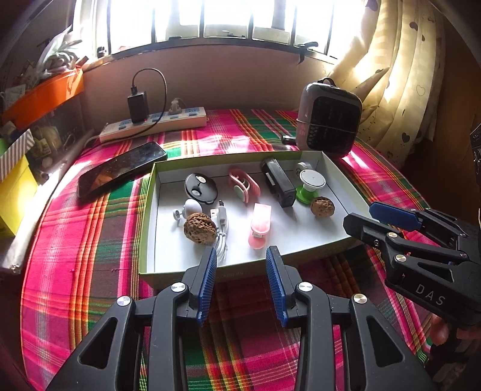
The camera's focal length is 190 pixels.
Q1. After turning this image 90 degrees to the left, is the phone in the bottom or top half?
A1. Bottom.

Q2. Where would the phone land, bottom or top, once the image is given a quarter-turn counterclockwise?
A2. Bottom.

